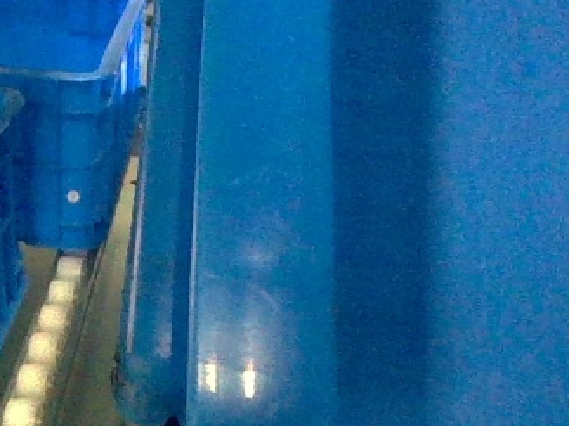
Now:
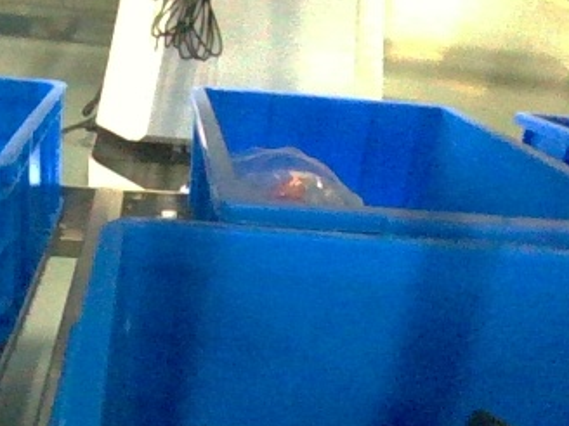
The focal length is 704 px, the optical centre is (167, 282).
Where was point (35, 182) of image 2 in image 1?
[125, 87]
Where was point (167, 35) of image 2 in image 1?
out of view
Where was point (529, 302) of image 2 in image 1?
out of view
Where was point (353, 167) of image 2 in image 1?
hidden
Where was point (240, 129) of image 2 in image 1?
hidden
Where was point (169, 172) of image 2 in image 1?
hidden
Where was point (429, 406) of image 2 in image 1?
hidden
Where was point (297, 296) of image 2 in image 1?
hidden
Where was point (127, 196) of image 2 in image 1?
hidden
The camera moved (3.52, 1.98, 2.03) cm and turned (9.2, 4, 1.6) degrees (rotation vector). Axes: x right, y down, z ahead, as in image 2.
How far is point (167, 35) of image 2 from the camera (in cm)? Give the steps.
In image 1: out of view, so can't triangulate
Depth by eye ≈ 115.4 cm
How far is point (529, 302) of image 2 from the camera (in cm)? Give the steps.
In image 1: out of view, so can't triangulate
Depth by eye ≈ 45.4 cm
